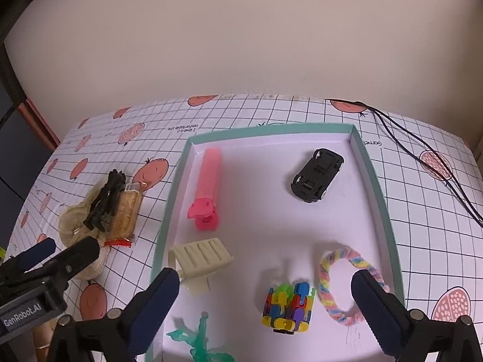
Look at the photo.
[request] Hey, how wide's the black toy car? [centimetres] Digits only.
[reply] 3.4
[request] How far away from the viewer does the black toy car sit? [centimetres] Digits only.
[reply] 21.0
